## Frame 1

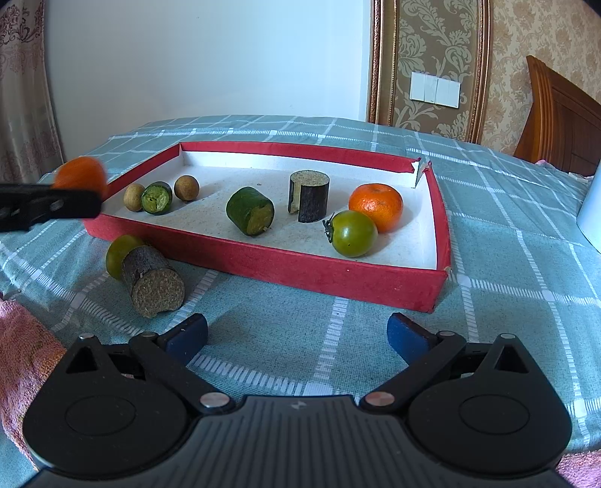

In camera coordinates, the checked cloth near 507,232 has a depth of 0.234m.
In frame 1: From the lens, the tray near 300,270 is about 0.162m away.
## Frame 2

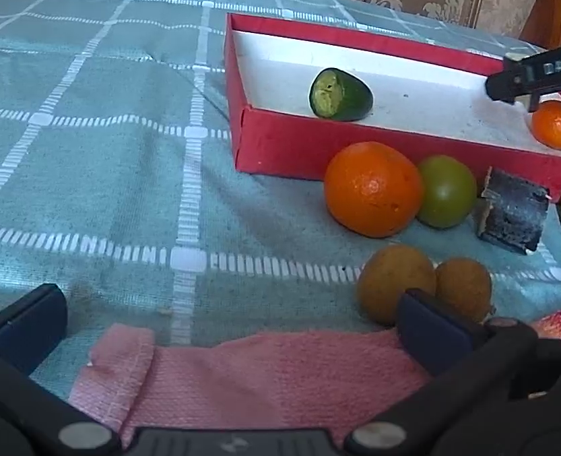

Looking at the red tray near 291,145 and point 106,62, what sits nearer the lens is the red tray near 291,145.
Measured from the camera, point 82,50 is 0.339m away.
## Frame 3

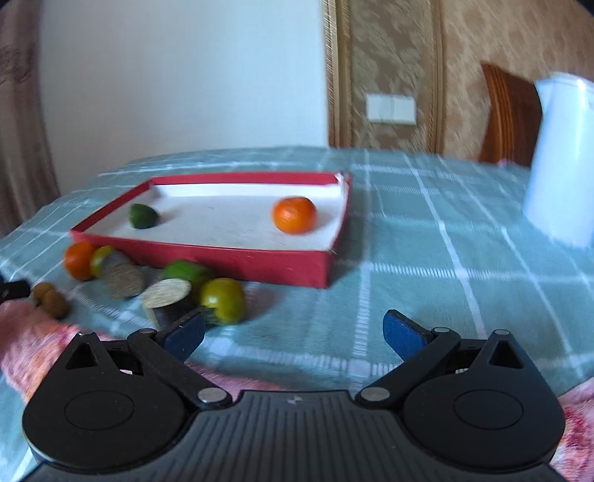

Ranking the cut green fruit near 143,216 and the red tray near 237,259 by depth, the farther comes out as the cut green fruit.
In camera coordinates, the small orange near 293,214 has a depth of 0.269m.
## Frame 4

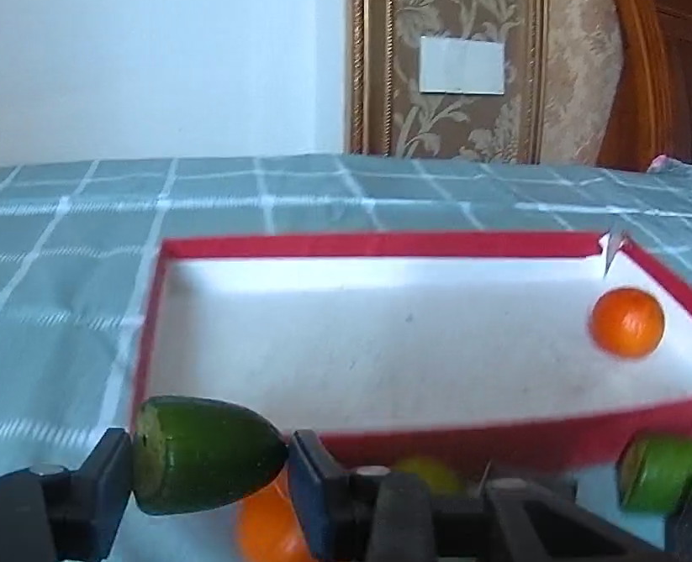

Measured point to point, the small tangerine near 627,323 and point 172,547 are 0.260m apart.
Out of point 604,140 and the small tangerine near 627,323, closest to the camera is the small tangerine near 627,323.
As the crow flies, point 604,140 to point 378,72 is 0.604m.
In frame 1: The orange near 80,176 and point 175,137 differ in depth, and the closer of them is the orange near 80,176.
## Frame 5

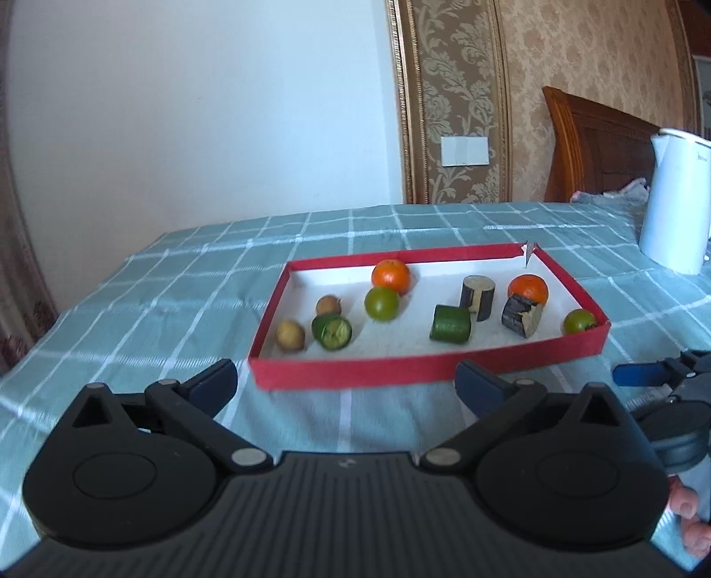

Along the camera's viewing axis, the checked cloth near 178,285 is 0.444m out.
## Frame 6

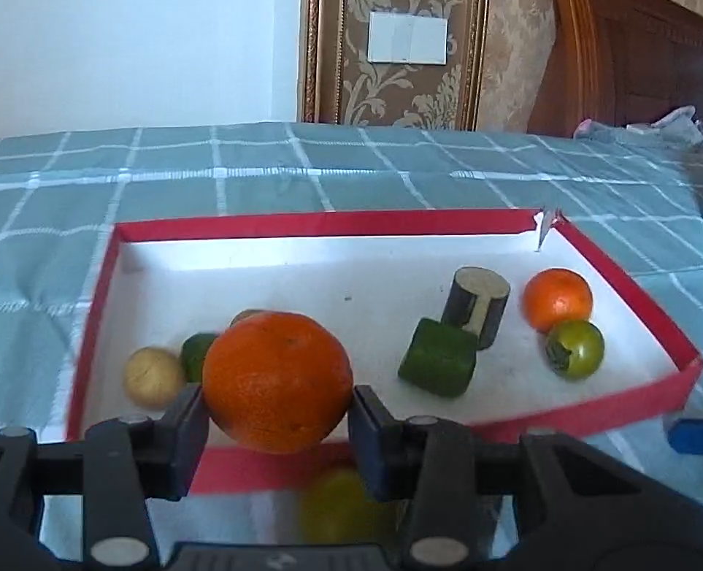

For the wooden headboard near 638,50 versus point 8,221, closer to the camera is point 8,221.
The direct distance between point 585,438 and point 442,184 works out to 0.328m.
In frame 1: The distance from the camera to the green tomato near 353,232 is 0.186m.
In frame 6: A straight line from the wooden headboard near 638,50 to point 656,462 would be 1.337m long.
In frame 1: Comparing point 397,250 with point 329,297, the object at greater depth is point 397,250.
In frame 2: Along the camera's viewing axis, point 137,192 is 0.211m out.
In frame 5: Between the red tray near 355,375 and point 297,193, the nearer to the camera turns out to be the red tray near 355,375.
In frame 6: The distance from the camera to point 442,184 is 0.522m.
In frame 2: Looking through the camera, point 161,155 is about 0.240m away.
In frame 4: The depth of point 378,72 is 0.894m.
